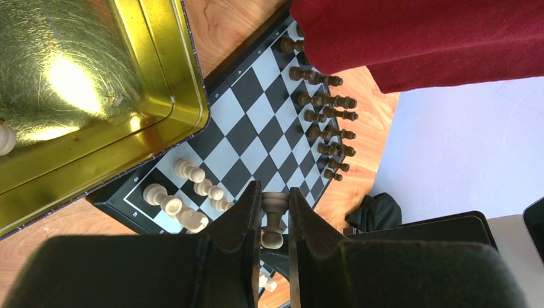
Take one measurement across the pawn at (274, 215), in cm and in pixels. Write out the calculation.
Actual size ≈ 2.7 cm
Edge pixels: (274, 248), (275, 192)
Size in the image = √((275 - 274)² + (248 - 192)²) = 56 px
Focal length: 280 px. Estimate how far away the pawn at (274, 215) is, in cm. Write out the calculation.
Depth = focal length · actual size / size in the image = 280 · 2.7 / 56 = 13.5 cm
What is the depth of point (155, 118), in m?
0.21
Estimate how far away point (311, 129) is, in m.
0.37
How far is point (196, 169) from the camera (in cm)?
21.7
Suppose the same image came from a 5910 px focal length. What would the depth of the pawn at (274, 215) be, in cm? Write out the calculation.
Depth = focal length · actual size / size in the image = 5910 · 2.7 / 56 = 284.9 cm
